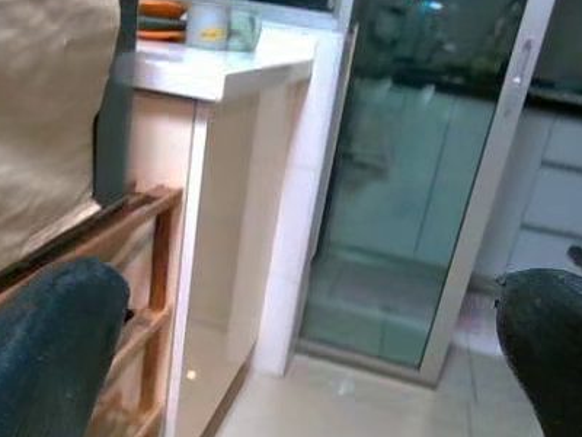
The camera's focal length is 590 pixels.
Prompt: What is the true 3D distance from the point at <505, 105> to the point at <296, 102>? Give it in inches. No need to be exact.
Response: 18 inches.

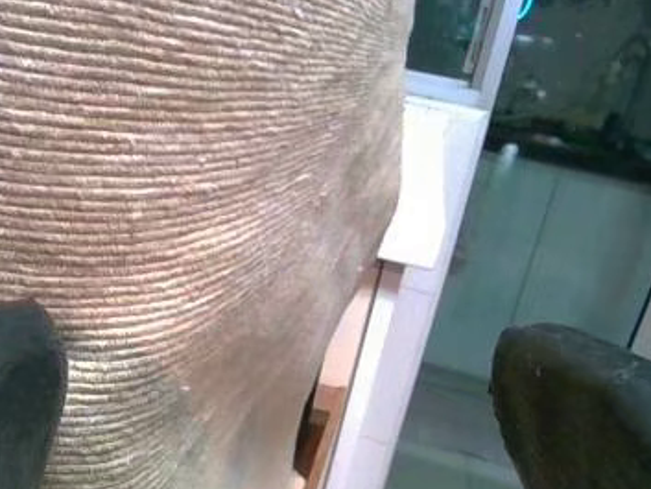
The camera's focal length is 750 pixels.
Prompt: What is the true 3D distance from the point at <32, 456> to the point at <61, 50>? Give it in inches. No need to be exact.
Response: 2 inches.

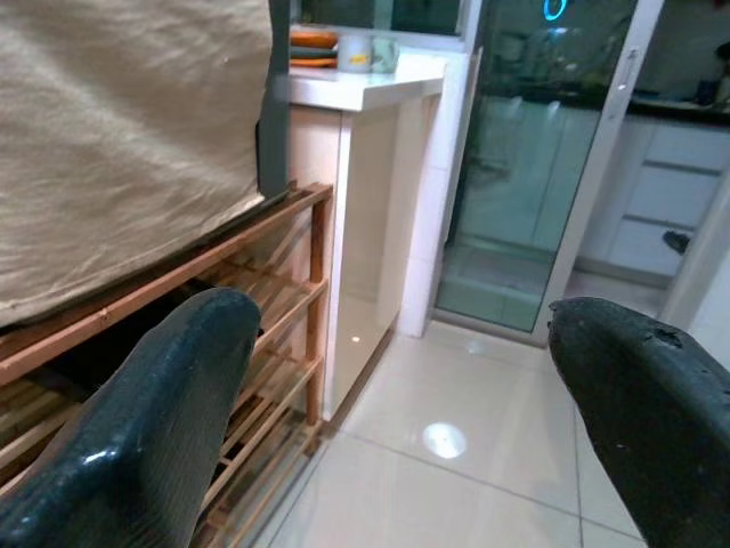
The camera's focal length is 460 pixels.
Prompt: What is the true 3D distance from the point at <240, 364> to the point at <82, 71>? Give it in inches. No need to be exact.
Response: 14 inches.

